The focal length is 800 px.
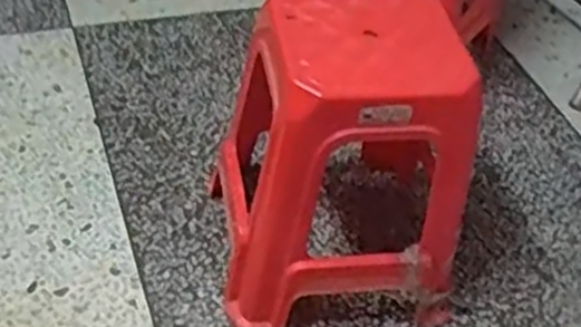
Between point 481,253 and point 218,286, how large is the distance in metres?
0.493

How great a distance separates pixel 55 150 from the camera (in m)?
1.607

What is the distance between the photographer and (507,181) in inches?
63.56

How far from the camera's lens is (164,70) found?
1776mm

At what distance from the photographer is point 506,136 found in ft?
5.569

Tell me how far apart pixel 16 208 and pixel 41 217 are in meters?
0.054

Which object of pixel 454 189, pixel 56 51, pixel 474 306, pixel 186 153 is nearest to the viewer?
pixel 454 189

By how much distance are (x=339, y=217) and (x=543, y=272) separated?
39.4cm

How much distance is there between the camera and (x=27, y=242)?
1.452 meters

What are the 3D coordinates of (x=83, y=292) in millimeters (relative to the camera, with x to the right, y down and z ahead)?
(-359, 224, 1385)

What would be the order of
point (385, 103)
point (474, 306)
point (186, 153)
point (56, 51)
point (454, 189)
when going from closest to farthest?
point (385, 103) → point (454, 189) → point (474, 306) → point (186, 153) → point (56, 51)

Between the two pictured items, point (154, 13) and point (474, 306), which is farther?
point (154, 13)

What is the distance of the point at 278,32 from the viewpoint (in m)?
1.100

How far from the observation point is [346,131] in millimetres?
1075

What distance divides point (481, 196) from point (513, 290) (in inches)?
8.88

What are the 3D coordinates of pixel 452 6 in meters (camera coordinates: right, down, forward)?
(0.322, -0.313, 1.579)

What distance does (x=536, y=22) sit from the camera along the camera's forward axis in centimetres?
194.6

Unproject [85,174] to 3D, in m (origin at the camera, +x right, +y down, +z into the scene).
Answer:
(-0.402, 0.022, 1.568)

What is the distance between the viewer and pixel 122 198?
152.3cm

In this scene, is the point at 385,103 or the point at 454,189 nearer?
the point at 385,103

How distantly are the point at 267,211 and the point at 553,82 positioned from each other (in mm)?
949

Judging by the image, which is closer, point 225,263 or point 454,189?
point 454,189

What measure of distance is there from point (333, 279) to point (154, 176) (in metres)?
0.479
